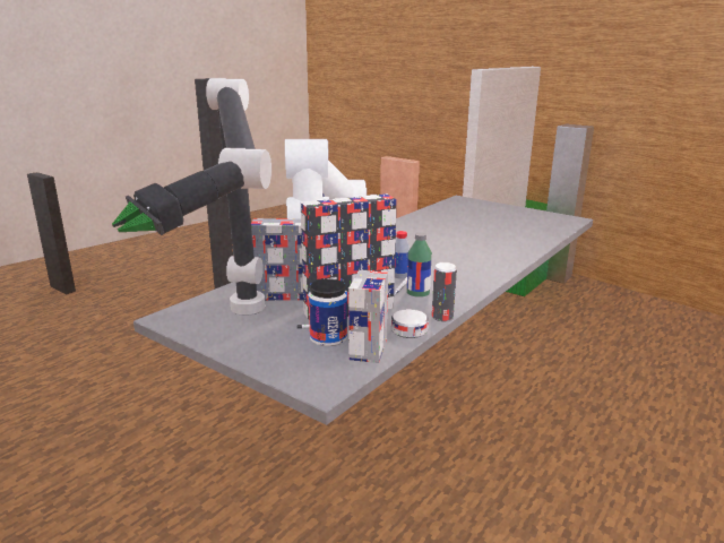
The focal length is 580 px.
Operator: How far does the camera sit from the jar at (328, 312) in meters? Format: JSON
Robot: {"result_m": 1.23}
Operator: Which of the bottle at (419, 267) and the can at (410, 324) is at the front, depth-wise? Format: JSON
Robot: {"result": "can"}
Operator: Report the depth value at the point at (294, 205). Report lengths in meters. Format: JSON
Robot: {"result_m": 1.60}
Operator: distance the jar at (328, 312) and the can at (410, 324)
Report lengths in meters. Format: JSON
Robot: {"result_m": 0.19}
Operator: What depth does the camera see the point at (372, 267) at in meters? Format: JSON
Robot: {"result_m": 1.38}
